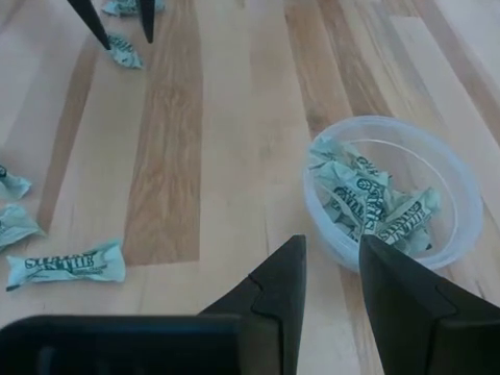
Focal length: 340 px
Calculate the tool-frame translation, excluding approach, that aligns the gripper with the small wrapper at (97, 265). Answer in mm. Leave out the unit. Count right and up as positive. -126, -51
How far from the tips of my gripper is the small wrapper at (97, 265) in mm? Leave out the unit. 152
